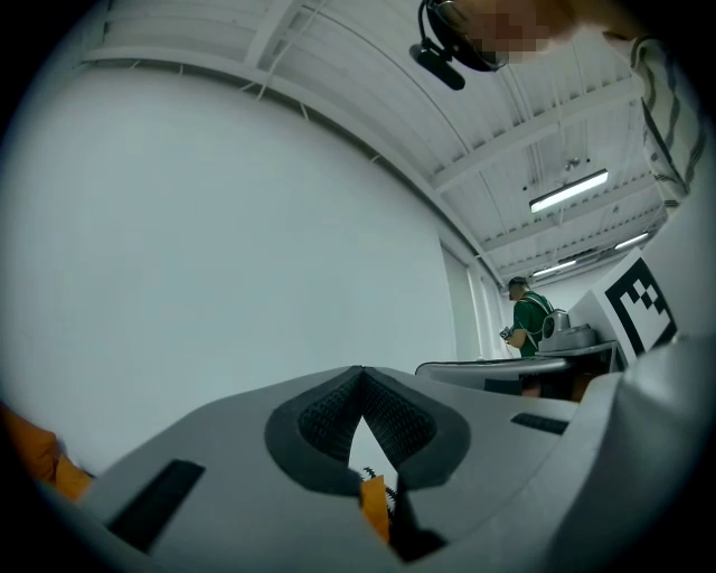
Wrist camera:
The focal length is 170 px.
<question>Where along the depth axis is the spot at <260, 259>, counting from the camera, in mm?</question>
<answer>546</answer>
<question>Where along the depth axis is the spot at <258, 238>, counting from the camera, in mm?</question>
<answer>560</answer>
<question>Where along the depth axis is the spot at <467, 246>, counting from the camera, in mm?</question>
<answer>2469</answer>
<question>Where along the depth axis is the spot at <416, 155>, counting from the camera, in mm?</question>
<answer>1353</answer>
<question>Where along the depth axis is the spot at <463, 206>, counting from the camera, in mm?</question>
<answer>1923</answer>
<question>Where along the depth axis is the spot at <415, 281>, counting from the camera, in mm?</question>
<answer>1150</answer>
